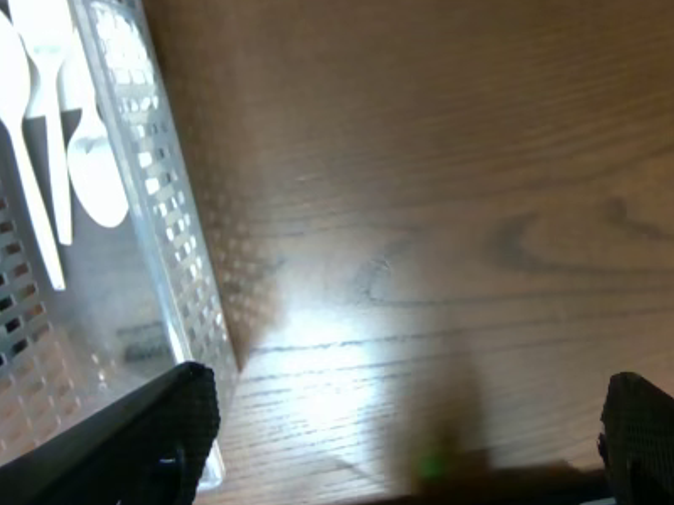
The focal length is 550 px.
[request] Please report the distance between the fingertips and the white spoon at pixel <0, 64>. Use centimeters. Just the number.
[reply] 33.1
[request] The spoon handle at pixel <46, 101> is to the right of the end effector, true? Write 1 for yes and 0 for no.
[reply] 0
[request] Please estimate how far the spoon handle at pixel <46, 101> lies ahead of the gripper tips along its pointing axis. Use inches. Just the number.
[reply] 9.4
